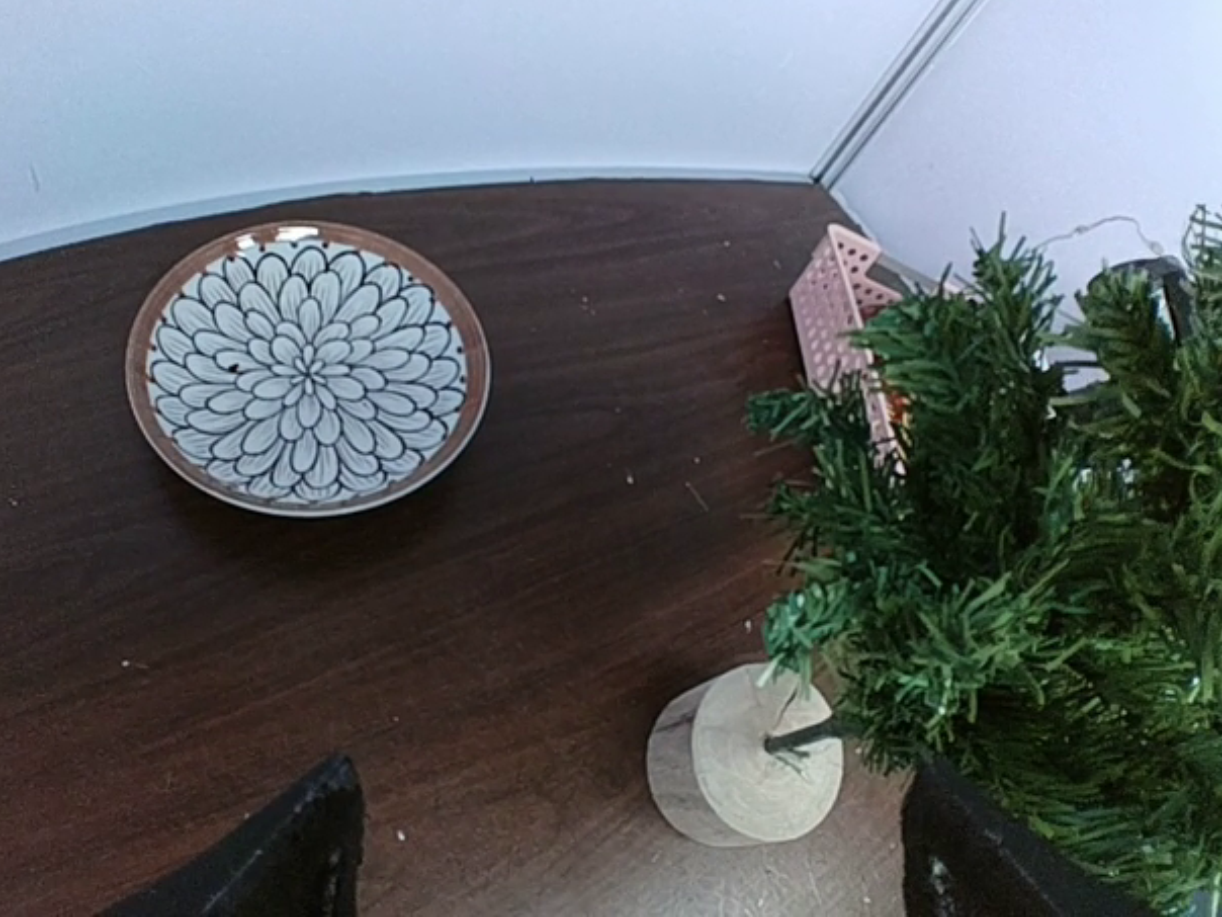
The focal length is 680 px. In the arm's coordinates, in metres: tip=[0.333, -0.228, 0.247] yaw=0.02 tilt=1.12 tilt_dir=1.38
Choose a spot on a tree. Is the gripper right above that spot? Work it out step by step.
Tree: pixel (1057, 553)
Where the gripper would land: (429, 854)
Gap right in the image ≈ 0.086 m
Gap up in the image ≈ 0.045 m
Image right, in the arm's axes = (cos(yaw), sin(yaw)) = (cos(0.02), sin(0.02)) = (1.000, 0.020)
Image up, in the arm's axes = (-sin(yaw), cos(yaw)) = (-0.020, 1.000)
Move = gap right × image right + gap up × image up = 0.086 × (1.000, 0.020) + 0.045 × (-0.020, 1.000) = (0.085, 0.047) m
Goal = tip + move = (0.333, -0.228) + (0.085, 0.047) = (0.418, -0.181) m
Distance to move = √(0.085² + 0.047²) = 0.097 m
Lined up (within 0.02 m)? 0.097 ≥ 0.02, so no
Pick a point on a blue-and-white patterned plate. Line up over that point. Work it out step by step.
Blue-and-white patterned plate: pixel (308, 365)
Where the gripper would land: (429, 854)
Gap right in the image ≈ -0.113 m
Gap up in the image ≈ 0.244 m
Image right, in the arm's axes = (cos(yaw), sin(yaw)) = (cos(0.02), sin(0.02)) = (1.000, 0.020)
Image up, in the arm's axes = (-sin(yaw), cos(yaw)) = (-0.020, 1.000)
Move = gap right × image right + gap up × image up = -0.113 × (1.000, 0.020) + 0.244 × (-0.020, 1.000) = (-0.118, 0.242) m
Goal = tip + move = (0.333, -0.228) + (-0.118, 0.242) = (0.215, 0.014) m
Distance to move = √((-0.118)² + 0.242²) = 0.269 m
Already lined up (within 0.02 m)? 0.269 ≥ 0.02, so no
